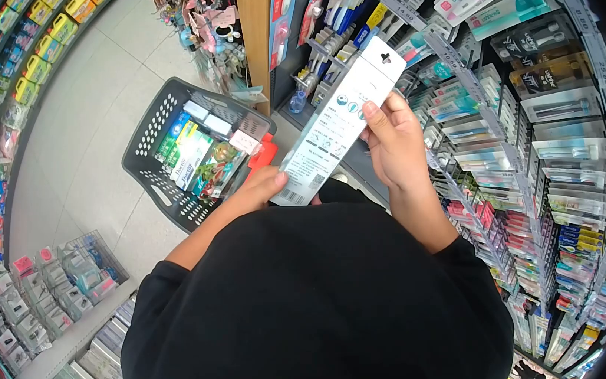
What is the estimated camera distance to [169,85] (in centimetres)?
63.9

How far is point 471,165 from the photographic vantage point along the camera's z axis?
21.56 inches

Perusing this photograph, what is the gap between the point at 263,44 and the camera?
44.8 cm

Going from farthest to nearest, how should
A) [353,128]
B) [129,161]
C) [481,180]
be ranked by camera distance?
1. [129,161]
2. [481,180]
3. [353,128]

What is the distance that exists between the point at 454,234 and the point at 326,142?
22.6 cm

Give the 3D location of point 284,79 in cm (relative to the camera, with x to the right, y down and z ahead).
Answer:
(-7.0, -44.1, 83.5)

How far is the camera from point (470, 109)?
0.41 metres

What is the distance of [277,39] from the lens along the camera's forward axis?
1.429 ft

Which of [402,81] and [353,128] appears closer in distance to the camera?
[353,128]

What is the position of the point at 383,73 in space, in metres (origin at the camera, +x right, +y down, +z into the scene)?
(0.084, -0.118, 0.202)

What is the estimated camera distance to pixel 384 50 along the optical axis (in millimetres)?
190

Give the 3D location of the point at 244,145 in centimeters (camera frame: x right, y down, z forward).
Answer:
(-23.0, -17.4, 86.4)

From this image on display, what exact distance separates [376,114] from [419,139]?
57 millimetres

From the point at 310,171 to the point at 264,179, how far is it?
0.05m

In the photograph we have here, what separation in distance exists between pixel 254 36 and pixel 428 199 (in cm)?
48.1

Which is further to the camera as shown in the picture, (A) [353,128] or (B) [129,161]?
(B) [129,161]

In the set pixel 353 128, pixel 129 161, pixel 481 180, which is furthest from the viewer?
pixel 129 161

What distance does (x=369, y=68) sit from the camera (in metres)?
0.20

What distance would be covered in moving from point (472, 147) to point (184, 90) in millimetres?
996

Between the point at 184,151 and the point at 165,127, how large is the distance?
0.13 m

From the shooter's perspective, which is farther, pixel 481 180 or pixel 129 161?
pixel 129 161

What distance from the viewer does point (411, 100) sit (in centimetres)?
70.2

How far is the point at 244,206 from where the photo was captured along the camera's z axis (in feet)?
0.85
